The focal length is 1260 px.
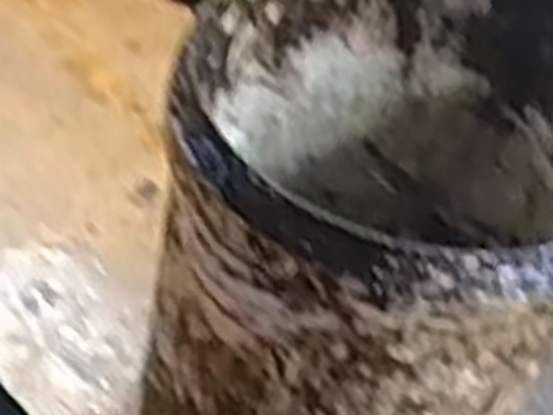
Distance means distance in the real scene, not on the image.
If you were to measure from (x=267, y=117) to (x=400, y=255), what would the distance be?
0.854 ft

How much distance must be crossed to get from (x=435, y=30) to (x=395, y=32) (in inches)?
1.04

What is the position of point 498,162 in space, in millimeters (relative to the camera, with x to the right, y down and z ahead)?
(153, -31, 887)

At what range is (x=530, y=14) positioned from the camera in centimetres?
82.3

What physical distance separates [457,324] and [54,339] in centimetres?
38.2

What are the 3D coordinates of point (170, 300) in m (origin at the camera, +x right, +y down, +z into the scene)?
(-0.067, 0.059, 0.794)

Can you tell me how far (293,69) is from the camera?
86.8cm

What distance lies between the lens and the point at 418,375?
718mm

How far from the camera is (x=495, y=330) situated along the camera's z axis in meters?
0.686

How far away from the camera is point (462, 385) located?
0.742 metres

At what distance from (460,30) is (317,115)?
11.7 cm

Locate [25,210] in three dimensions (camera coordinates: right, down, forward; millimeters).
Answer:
(-205, 3, 1025)

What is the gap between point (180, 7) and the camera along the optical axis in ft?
3.696

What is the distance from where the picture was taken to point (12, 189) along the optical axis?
1.037m

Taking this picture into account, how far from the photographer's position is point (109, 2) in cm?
115.1

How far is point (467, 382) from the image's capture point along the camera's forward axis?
73.9 centimetres

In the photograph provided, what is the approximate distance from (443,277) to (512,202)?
0.785ft

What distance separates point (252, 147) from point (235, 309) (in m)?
0.195
